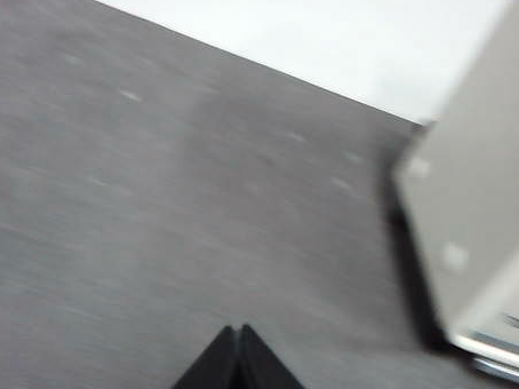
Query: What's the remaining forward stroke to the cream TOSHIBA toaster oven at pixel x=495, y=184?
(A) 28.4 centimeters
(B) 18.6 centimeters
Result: B
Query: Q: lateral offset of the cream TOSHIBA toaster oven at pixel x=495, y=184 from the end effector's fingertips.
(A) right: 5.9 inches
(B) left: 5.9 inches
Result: A
